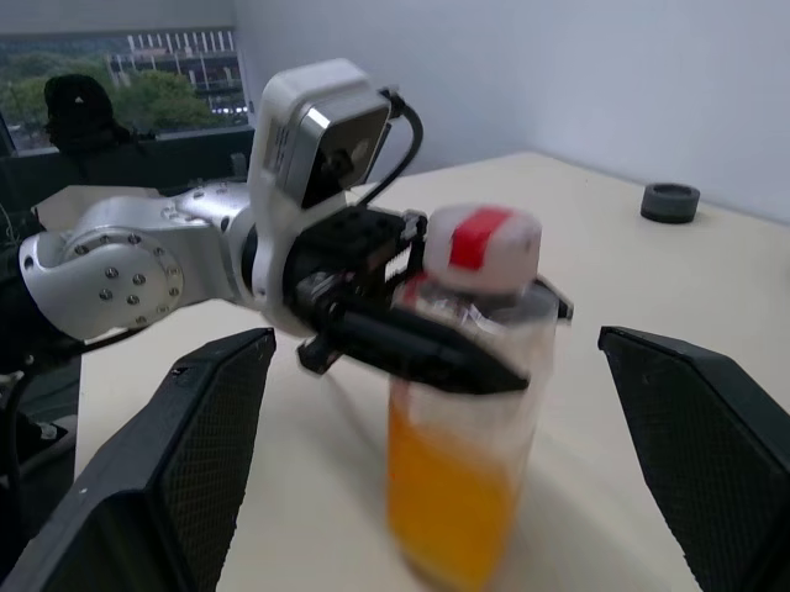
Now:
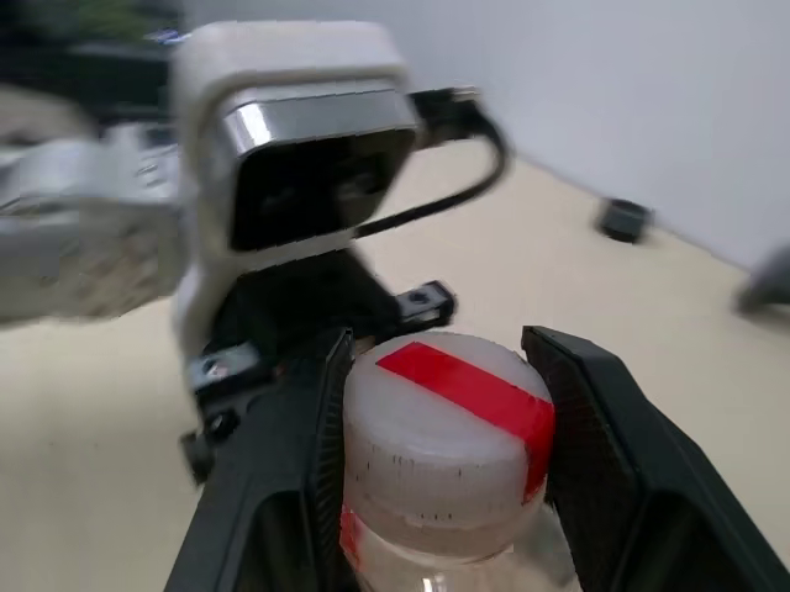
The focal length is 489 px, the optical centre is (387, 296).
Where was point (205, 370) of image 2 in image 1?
moved
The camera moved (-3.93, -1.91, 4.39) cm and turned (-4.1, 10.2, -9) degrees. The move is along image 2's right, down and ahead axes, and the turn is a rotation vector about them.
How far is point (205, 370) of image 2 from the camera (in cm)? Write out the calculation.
Same point in image 1: it moved, so can't triangulate
Depth ~ 12.7 cm
